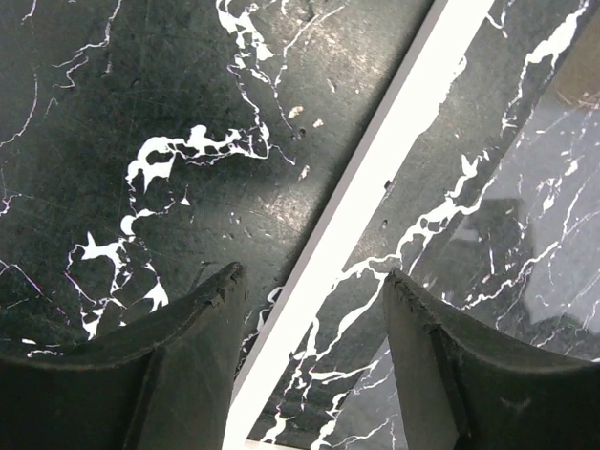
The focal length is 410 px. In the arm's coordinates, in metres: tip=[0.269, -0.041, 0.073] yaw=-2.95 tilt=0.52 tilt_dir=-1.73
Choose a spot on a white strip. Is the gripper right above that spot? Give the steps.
White strip: pixel (433, 62)
Going straight down, the gripper lands at: (292, 215)
Offset right in the image ≈ 0.063 m
Offset up in the image ≈ 0.070 m
Image right, in the arm's axes = (cos(yaw), sin(yaw)) = (cos(-2.95), sin(-2.95)) = (-0.982, -0.190)
Image up, in the arm's axes = (-sin(yaw), cos(yaw)) = (0.190, -0.982)
Move = offset right · image right + offset up · image up = 0.063 · (-0.982, -0.190) + 0.070 · (0.190, -0.982) = (-0.049, -0.081) m
New position = tip + move = (0.269, -0.041) + (-0.049, -0.081) = (0.220, -0.122) m
Length of the move = √((-0.049)² + (-0.081)²) = 0.095 m
Lined up (within 0.02 m)? 0.095 ≥ 0.02, so no
